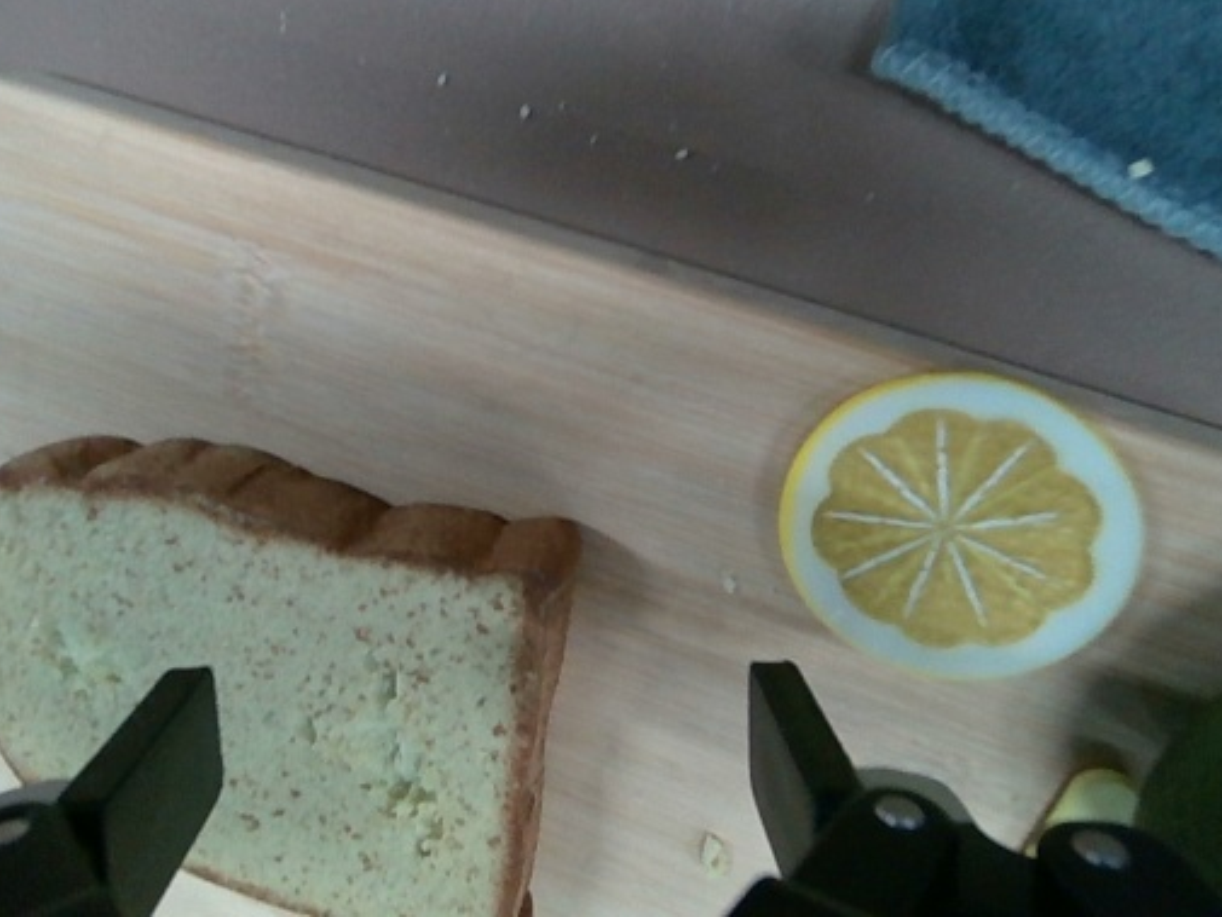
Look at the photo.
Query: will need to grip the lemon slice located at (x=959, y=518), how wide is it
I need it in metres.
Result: roughly 0.058 metres
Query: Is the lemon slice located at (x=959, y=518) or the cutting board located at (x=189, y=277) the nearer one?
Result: the lemon slice
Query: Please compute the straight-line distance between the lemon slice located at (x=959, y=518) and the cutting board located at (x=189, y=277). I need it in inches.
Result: roughly 6.0 inches
